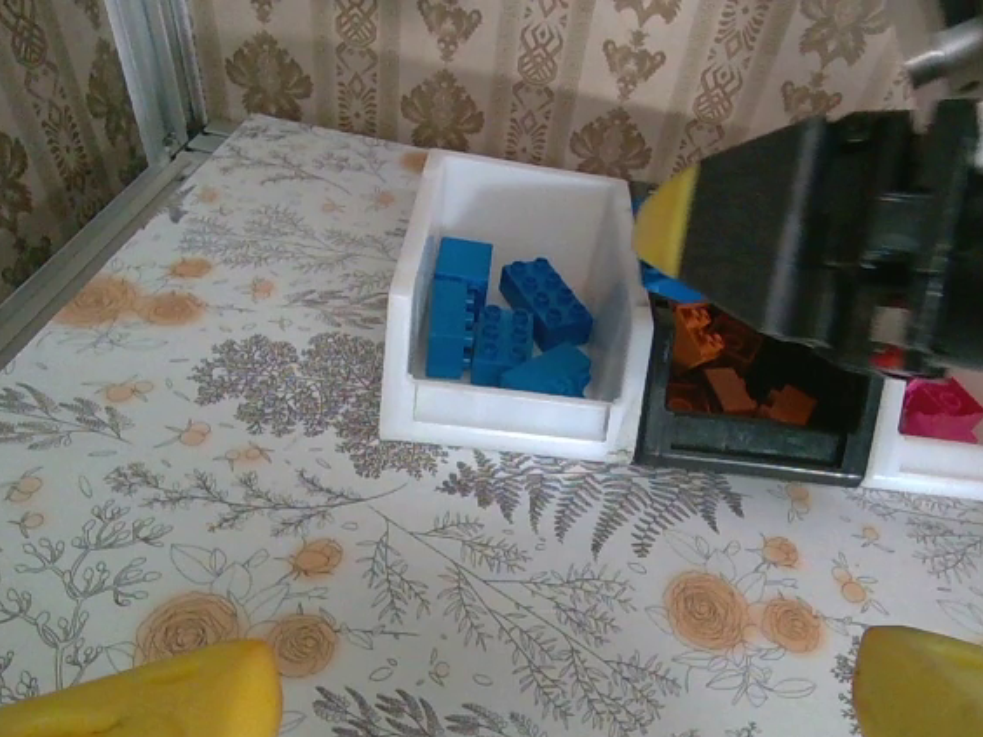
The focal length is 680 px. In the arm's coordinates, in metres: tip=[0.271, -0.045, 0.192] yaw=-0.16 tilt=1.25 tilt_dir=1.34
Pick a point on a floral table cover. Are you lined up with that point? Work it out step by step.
Floral table cover: pixel (530, 645)
Spot straight below the gripper: below the image
Gap right in the image ≈ 0.022 m
Gap up in the image ≈ 0.093 m
Image right, in the arm's axes = (cos(yaw), sin(yaw)) = (cos(-0.16), sin(-0.16)) = (0.987, -0.159)
Image up, in the arm's axes = (-sin(yaw), cos(yaw)) = (0.159, 0.987)
Move = gap right × image right + gap up × image up = 0.022 × (0.987, -0.159) + 0.093 × (0.159, 0.987) = (0.037, 0.088) m
Goal = tip + move = (0.271, -0.045) + (0.037, 0.088) = (0.308, 0.043) m
Length of the move = √(0.037² + 0.088²) = 0.095 m
Lined up (within 0.02 m)? 0.095 ≥ 0.02, so no
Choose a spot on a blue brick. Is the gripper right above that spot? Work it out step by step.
Blue brick: pixel (534, 288)
Spot straight below the gripper: below the image
Gap right in the image ≈ 0.013 m
Gap up in the image ≈ 0.309 m
Image right, in the arm's axes = (cos(yaw), sin(yaw)) = (cos(-0.16), sin(-0.16)) = (0.987, -0.159)
Image up, in the arm's axes = (-sin(yaw), cos(yaw)) = (0.159, 0.987)
Move = gap right × image right + gap up × image up = 0.013 × (0.987, -0.159) + 0.309 × (0.159, 0.987) = (0.062, 0.303) m
Goal = tip + move = (0.271, -0.045) + (0.062, 0.303) = (0.333, 0.258) m
Length of the move = √(0.062² + 0.303²) = 0.309 m
Lined up (within 0.02 m)? 0.309 ≥ 0.02, so no
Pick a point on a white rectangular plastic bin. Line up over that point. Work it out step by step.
White rectangular plastic bin: pixel (565, 216)
Spot straight below the gripper: below the image
Gap right in the image ≈ 0.027 m
Gap up in the image ≈ 0.344 m
Image right, in the arm's axes = (cos(yaw), sin(yaw)) = (cos(-0.16), sin(-0.16)) = (0.987, -0.159)
Image up, in the arm's axes = (-sin(yaw), cos(yaw)) = (0.159, 0.987)
Move = gap right × image right + gap up × image up = 0.027 × (0.987, -0.159) + 0.344 × (0.159, 0.987) = (0.081, 0.335) m
Goal = tip + move = (0.271, -0.045) + (0.081, 0.335) = (0.352, 0.290) m
Length of the move = √(0.081² + 0.335²) = 0.345 m
Lined up already (within 0.02 m)? 0.345 ≥ 0.02, so no
